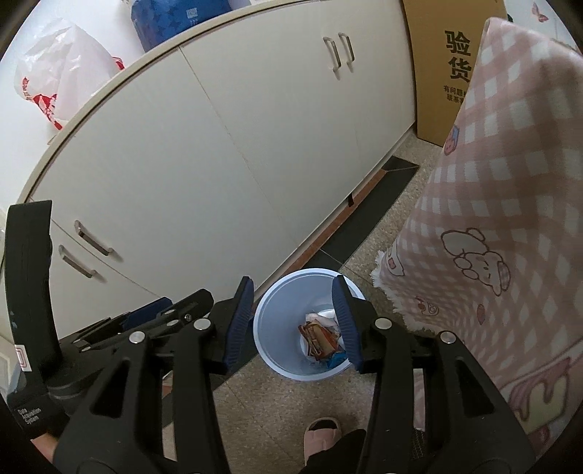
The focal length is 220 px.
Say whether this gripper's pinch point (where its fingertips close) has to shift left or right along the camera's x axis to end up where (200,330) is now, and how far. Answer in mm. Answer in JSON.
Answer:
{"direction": "left", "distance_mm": 36}

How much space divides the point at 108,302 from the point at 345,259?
0.743m

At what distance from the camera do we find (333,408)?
0.485m

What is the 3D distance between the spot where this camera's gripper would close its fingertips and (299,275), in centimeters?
38.5

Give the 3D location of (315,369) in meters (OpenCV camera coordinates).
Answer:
(0.059, 0.382, 0.503)

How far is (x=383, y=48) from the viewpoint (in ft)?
1.875

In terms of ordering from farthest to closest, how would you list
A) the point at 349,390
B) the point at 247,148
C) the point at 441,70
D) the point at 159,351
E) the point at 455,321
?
the point at 441,70, the point at 349,390, the point at 247,148, the point at 455,321, the point at 159,351

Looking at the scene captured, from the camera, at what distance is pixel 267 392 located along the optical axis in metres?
0.569

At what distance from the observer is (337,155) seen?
0.686 metres

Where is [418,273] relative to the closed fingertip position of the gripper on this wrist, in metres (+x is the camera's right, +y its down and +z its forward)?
(0.149, 0.022, 0.106)

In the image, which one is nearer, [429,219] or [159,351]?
[159,351]

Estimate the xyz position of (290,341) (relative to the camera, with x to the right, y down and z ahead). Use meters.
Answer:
(-0.008, 0.336, 0.582)

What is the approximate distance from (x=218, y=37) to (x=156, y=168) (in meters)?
0.278

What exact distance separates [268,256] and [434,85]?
100.5 cm

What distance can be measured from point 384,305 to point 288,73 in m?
0.696

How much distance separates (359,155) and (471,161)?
71.1cm

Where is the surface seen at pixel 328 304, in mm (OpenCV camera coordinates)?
(109, 245, 652)

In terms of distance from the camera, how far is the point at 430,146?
0.950 m

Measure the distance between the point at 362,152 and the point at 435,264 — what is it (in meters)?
0.666

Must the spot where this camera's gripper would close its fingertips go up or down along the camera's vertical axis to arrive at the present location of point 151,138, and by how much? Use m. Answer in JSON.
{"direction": "up", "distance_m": 0.188}

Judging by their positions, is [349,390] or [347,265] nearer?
[349,390]

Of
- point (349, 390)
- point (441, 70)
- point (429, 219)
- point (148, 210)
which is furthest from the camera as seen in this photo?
point (441, 70)

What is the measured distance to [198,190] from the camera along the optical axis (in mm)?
436

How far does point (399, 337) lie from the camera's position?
67 mm

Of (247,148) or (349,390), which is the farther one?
(349,390)

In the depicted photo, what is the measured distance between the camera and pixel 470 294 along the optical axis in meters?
0.180

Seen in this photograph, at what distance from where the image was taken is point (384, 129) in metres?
0.807
